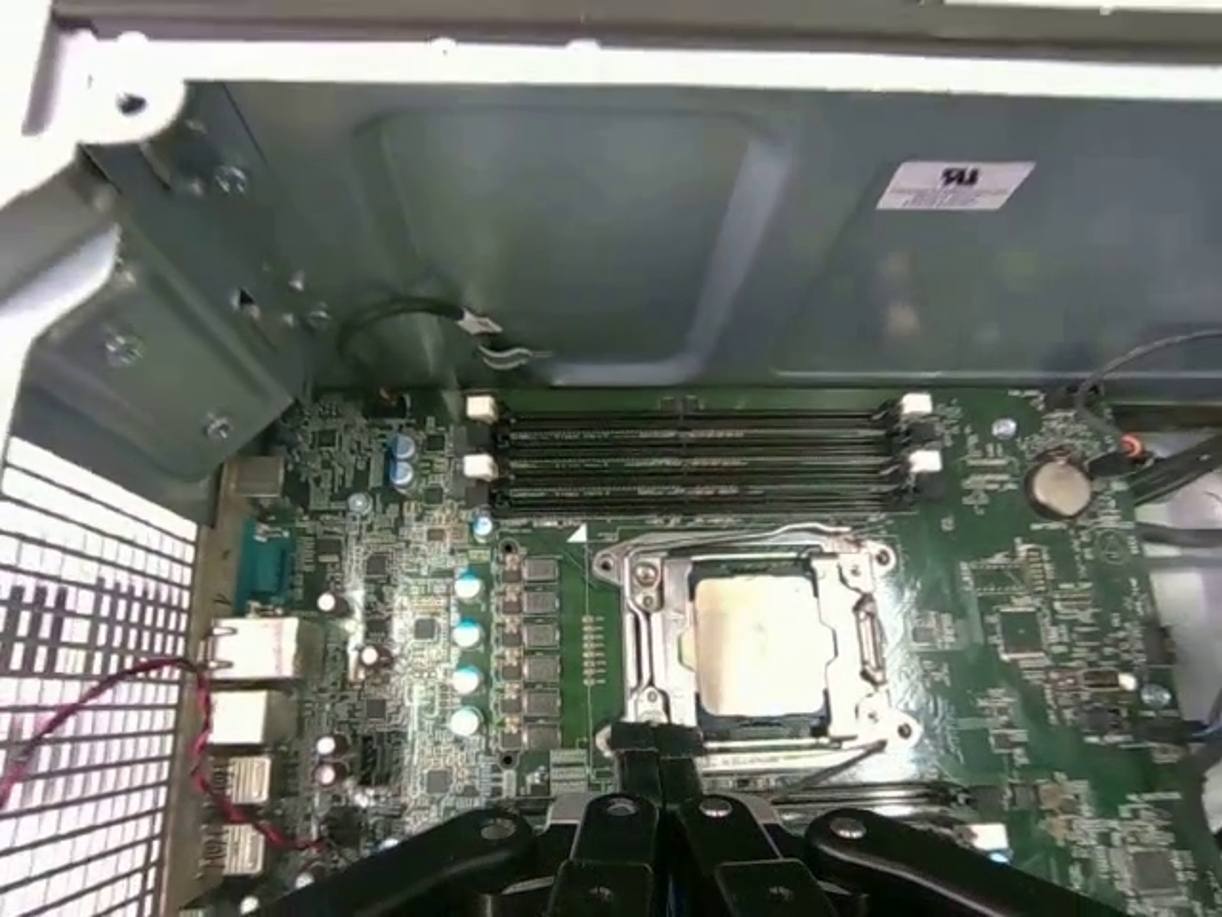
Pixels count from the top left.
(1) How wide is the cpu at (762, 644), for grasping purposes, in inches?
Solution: 1.8 inches.
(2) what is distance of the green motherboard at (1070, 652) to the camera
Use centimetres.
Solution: 25.5 centimetres.
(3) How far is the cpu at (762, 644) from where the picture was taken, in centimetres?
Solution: 24.2 centimetres.
